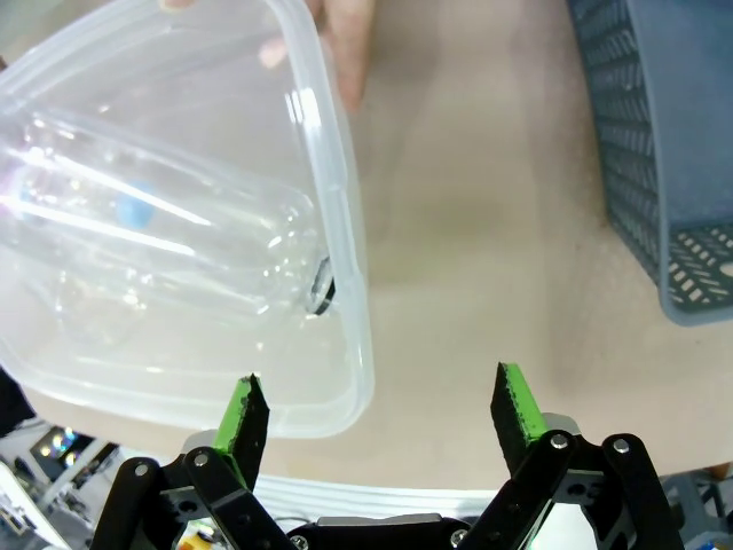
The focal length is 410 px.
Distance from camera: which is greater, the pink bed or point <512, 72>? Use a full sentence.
I can't answer that: there isn't a pink bed in the photo.
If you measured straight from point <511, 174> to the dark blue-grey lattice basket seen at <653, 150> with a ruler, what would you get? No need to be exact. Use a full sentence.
distance from point <511, 174> to the dark blue-grey lattice basket seen at <653, 150> is roughly 13 centimeters
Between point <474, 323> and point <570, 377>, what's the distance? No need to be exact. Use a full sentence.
Point <570, 377> lies at a distance from point <474, 323> of about 11 centimeters.
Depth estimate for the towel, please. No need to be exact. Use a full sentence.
I'd need a view that shows the towel, and this one doesn't.
